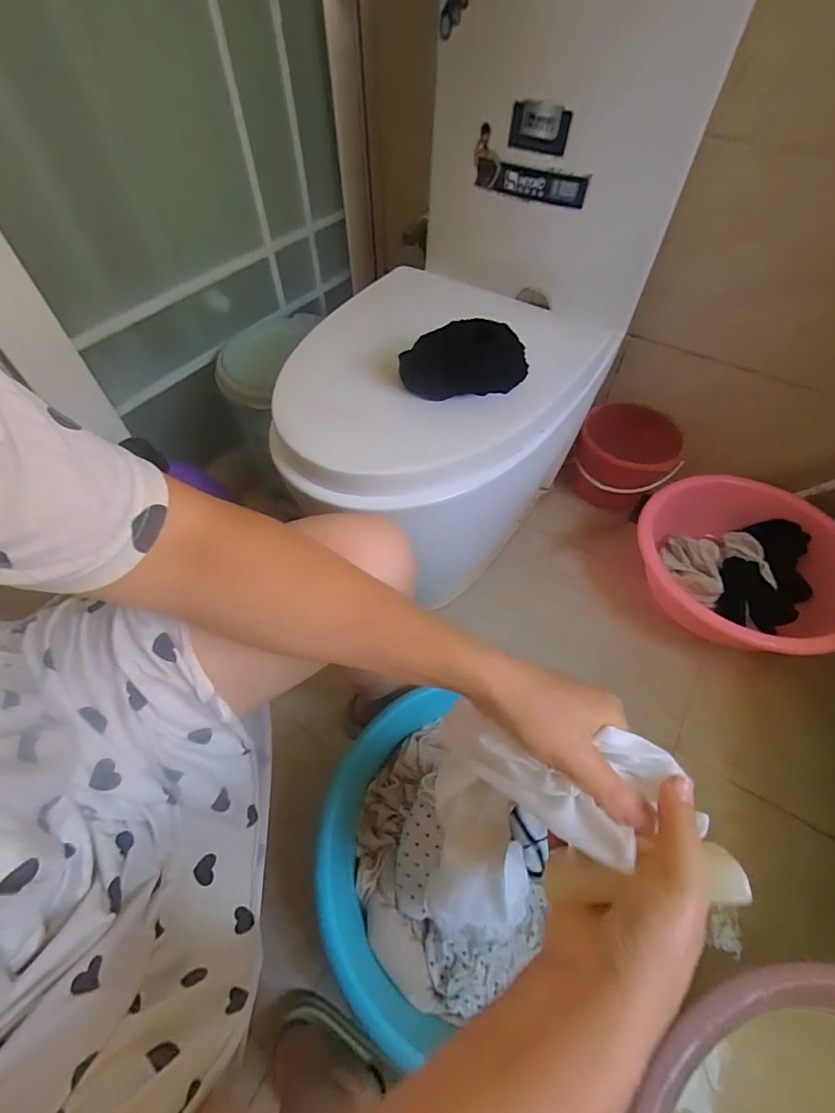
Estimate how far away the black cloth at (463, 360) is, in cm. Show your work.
Endpoints: (398, 366), (525, 352)
Actual span ≈ 15.5 cm
Span in pixels = √((525 - 398)² + (366 - 352)²) = 128 px
Focal length ≈ 450 px
Distance from the camera = focal length · actual span / span in pixels = 450 · 15.5 / 128 = 54.5 cm
